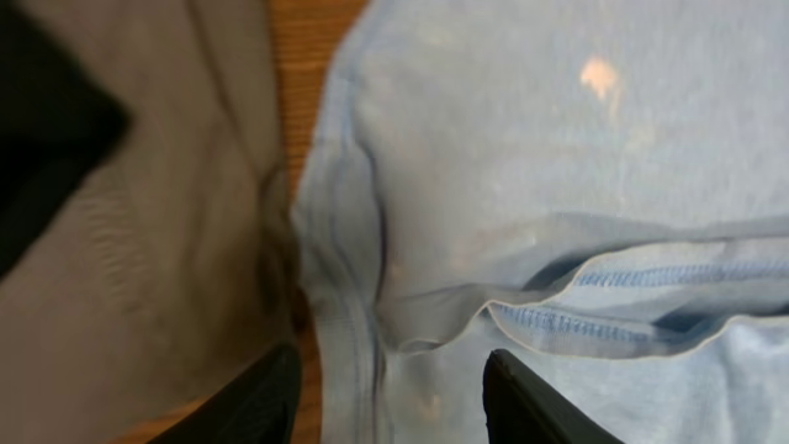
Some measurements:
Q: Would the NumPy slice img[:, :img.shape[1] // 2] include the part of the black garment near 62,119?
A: yes
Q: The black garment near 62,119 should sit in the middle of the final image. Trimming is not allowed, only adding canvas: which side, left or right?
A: left
